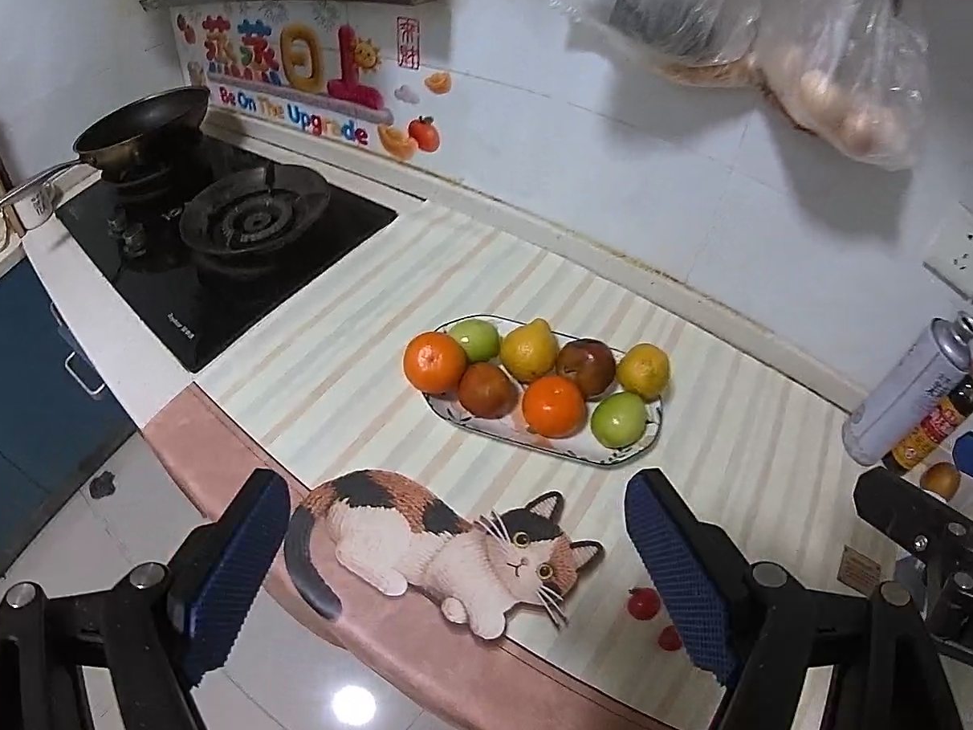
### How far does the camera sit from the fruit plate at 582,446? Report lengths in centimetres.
Roughly 49.8 centimetres from the viewpoint.

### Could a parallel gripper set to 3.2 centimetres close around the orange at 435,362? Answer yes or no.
no

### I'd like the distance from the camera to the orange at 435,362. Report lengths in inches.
Maybe 19.2 inches.

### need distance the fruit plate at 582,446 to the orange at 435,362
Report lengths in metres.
About 0.177 metres.

